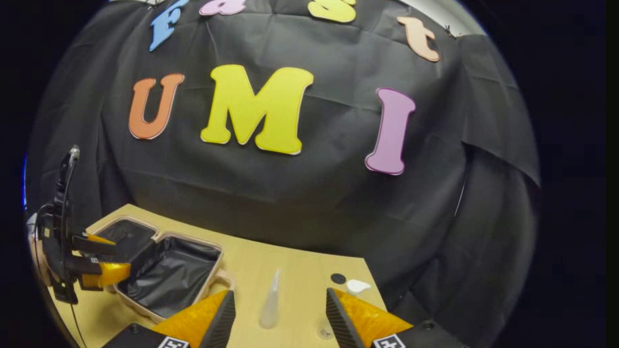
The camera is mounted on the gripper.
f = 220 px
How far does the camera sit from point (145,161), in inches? roughly 31 in
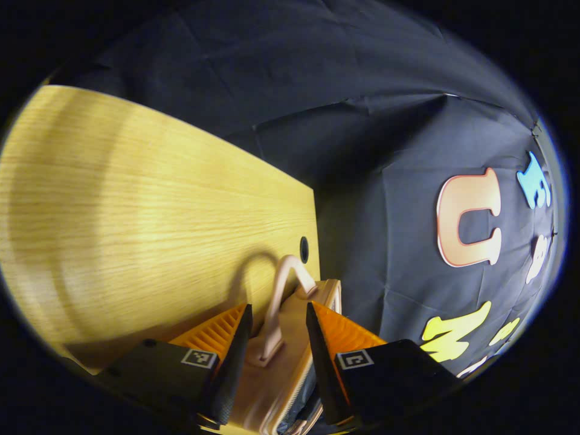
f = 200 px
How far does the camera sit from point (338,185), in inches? roughly 17 in
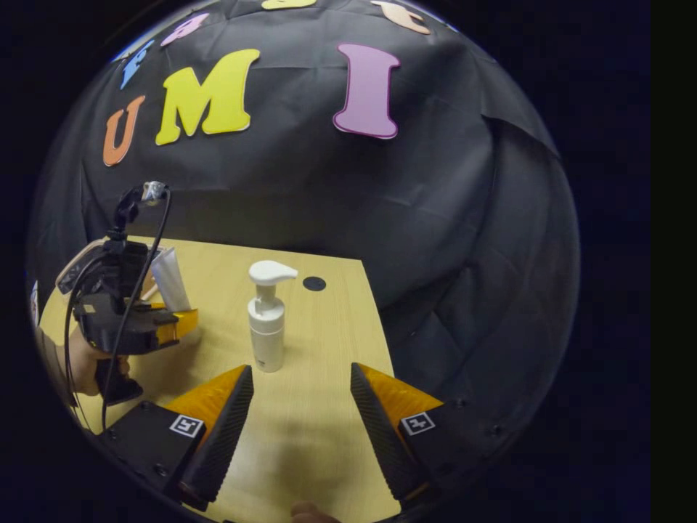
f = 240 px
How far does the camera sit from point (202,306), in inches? roughly 17 in
